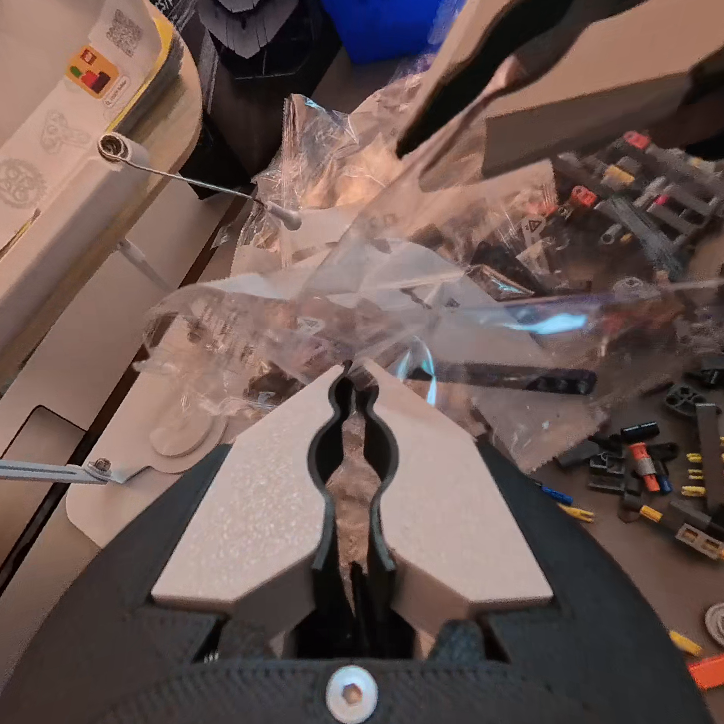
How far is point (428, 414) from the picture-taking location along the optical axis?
0.341 ft

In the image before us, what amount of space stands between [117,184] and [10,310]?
0.071 m

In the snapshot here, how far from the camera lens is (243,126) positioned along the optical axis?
442mm

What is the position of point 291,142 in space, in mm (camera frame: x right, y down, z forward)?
(-54, -167, 345)

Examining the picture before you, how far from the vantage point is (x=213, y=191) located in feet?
1.571

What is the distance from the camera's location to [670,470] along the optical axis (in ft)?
0.694

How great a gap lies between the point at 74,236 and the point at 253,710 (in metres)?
0.205

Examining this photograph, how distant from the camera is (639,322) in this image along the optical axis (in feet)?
0.785

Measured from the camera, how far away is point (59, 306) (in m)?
0.200

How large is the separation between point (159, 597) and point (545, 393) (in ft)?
0.515

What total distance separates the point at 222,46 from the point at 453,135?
386 millimetres

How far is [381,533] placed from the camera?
0.071 m

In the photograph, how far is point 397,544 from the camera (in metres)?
0.068

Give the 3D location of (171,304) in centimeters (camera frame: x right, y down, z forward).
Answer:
(-13.9, -3.9, 30.9)

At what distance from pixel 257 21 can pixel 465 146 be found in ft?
1.374

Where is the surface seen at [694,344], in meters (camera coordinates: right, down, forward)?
(0.183, -0.007, 0.234)

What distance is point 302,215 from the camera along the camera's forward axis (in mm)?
329

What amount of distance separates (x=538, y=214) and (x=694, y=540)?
0.648 feet
